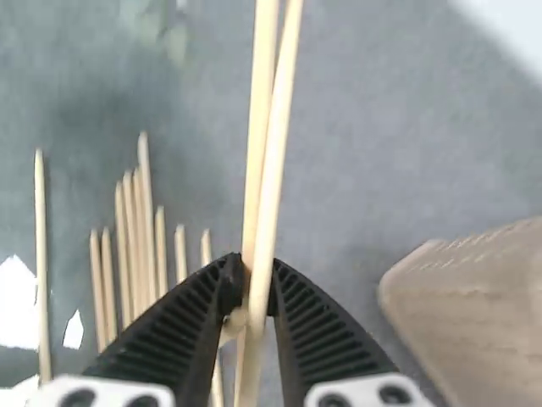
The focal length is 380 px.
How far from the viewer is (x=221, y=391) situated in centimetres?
26.5

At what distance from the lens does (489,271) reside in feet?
0.60

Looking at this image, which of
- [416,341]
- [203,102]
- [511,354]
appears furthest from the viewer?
[203,102]

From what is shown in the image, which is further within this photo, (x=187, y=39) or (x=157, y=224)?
(x=187, y=39)

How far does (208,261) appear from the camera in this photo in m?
0.28

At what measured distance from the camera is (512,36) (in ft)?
1.15

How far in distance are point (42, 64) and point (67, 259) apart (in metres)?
0.15

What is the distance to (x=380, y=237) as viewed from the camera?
30.4cm

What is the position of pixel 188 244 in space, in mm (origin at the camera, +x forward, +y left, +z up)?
(283, 67, -30)

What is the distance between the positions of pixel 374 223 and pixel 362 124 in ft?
0.28

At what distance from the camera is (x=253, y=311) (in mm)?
117

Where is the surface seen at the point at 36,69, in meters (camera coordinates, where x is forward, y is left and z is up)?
(0.295, 0.187, 0.103)

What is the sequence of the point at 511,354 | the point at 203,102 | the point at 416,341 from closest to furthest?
the point at 511,354 → the point at 416,341 → the point at 203,102

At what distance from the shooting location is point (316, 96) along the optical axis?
1.053ft

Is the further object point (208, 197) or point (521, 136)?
point (521, 136)

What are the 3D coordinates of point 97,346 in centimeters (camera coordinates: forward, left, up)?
(26.2, 12.4, -9.7)

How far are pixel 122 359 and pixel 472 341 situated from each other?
0.623 ft

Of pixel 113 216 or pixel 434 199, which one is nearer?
pixel 113 216

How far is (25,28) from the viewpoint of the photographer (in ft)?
0.98

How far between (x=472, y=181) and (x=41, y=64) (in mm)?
360

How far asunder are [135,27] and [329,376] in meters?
0.32

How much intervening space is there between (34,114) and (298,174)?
205 mm

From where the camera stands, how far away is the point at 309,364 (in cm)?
8.6
